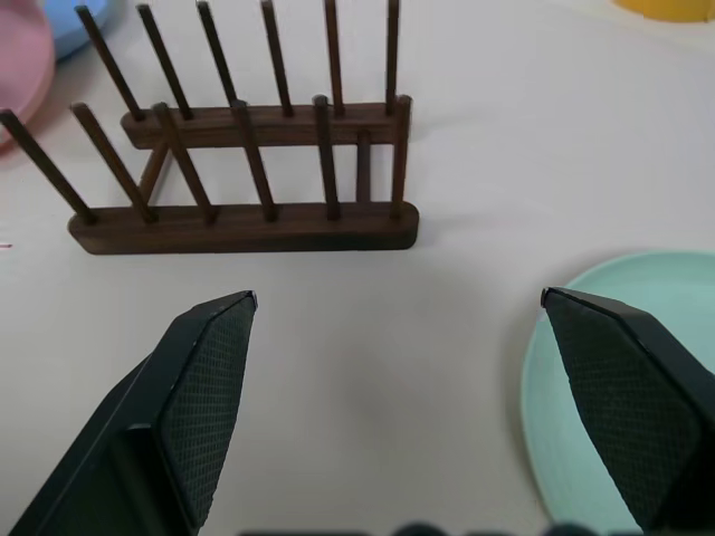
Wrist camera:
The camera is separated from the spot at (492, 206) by 0.265 m.
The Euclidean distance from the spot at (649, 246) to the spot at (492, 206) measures 0.090 m.
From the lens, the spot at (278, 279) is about 0.246 m away.
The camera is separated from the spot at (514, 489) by 0.186 m.
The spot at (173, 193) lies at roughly 0.285 m from the camera.
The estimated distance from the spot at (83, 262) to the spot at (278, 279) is 0.120 m.
